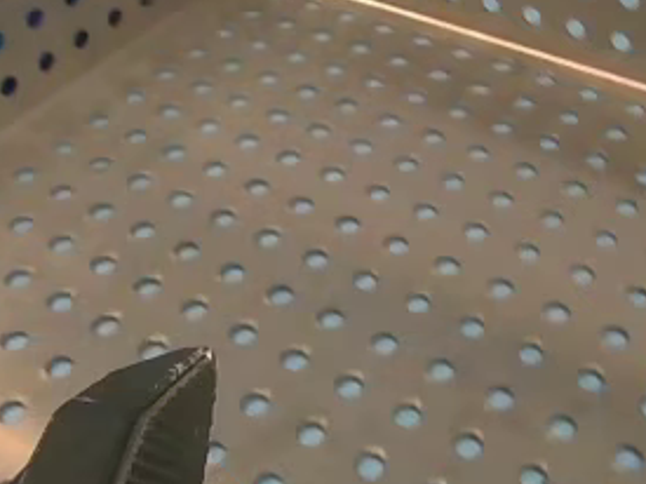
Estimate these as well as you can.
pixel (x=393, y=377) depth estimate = 22.7 centimetres.
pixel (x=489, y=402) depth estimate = 22.0 centimetres.
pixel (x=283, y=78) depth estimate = 32.0 centimetres.
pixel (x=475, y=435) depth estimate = 21.4 centimetres.
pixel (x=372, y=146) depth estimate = 29.3 centimetres.
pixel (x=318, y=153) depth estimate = 29.1 centimetres.
